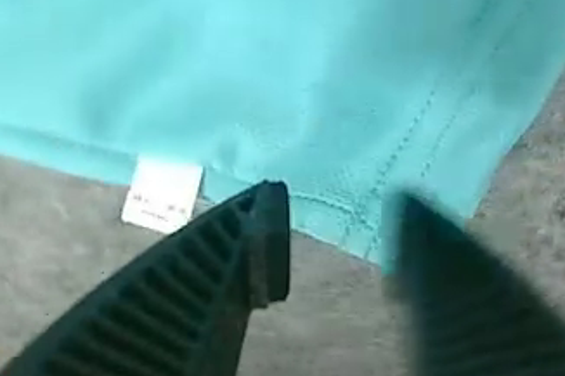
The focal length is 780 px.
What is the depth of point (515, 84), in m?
0.18
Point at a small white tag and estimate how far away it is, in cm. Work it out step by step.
Position in the image: (162, 196)
Edge pixels: (130, 185), (194, 202)
Size in pixels = sqrt((194 - 130)^2 + (202 - 185)^2) = 66 px
Physical size ≈ 1.6 cm
Depth = focal length * physical size / size in pixels = 780 * 1.6 / 66 = 18.9 cm
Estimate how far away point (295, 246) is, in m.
0.20
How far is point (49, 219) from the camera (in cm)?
20.2
